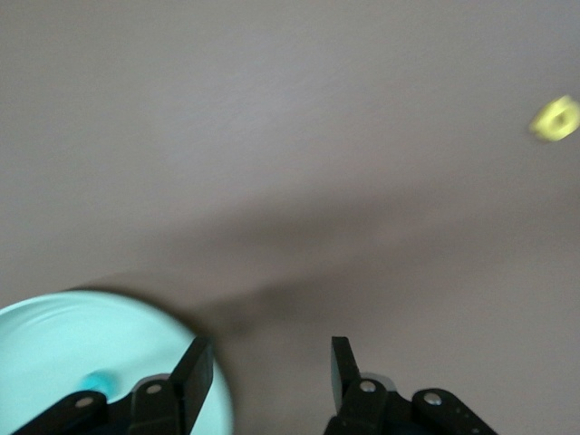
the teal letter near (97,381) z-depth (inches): 10
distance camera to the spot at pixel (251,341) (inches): 11
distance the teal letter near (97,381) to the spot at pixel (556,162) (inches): 15
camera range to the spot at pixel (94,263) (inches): 10
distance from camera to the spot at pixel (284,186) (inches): 10
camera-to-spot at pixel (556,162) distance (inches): 11
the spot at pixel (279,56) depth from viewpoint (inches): 9
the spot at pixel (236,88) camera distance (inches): 9
